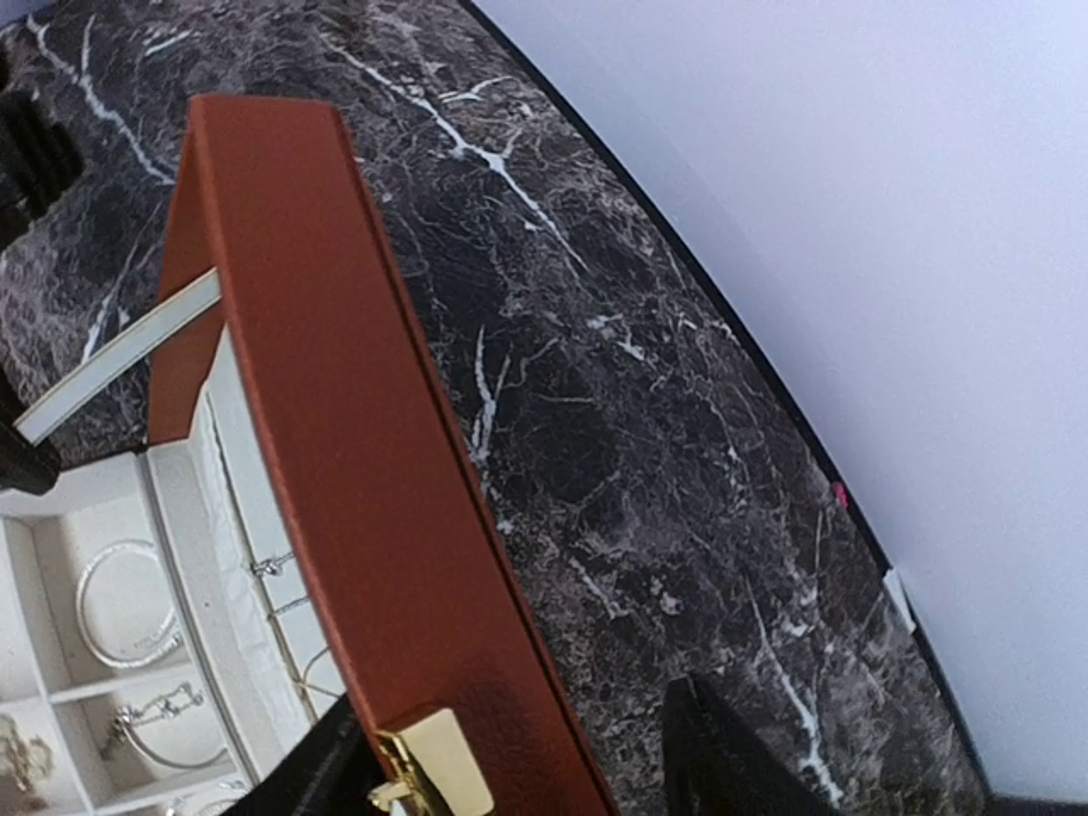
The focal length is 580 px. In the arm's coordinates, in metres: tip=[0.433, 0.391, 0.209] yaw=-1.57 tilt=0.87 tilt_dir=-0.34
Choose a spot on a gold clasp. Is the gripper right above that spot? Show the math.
Gold clasp: at (439, 781)
Where the gripper would land: (530, 704)
Error right in the image ≈ -0.023 m
Error up in the image ≈ -0.005 m
Image right, in the arm's axes = (cos(yaw), sin(yaw)) = (cos(-1.57), sin(-1.57)) = (0.001, -1.000)
Image up, in the arm's axes = (-sin(yaw), cos(yaw)) = (1.000, 0.001)
Move = error right · image right + error up · image up = -0.023 · (0.001, -1.000) + (-0.005) · (1.000, 0.001) = (-0.005, 0.023) m
New position = tip + move = (0.433, 0.391) + (-0.005, 0.023) = (0.428, 0.414) m
Length of the move = √((-0.005)² + 0.023²) = 0.024 m
Lined up (within 0.02 m)? 0.024 ≥ 0.02, so no
